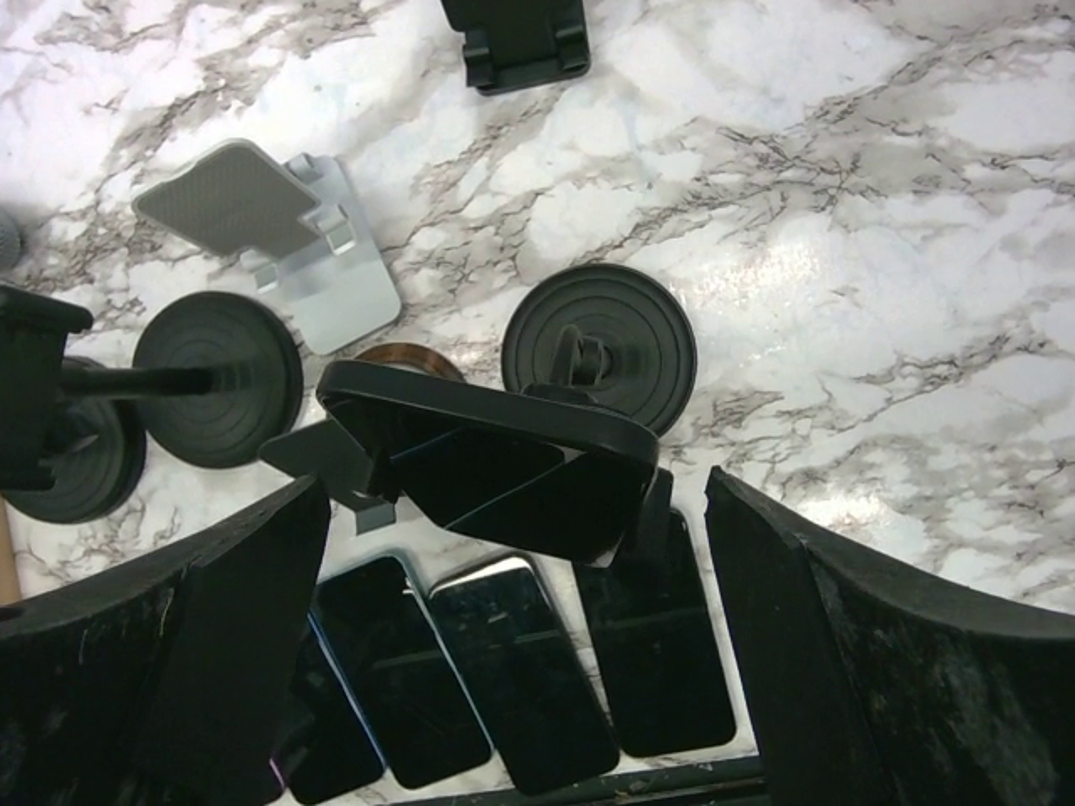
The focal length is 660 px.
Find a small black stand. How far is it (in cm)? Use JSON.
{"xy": [518, 42], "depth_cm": 36.1}
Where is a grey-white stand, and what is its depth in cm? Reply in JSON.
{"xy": [277, 227], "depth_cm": 34.8}
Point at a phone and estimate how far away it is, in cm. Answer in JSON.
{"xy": [487, 462], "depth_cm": 14.8}
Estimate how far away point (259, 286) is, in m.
0.375
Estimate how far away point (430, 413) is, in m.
0.127
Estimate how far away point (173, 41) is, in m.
0.415
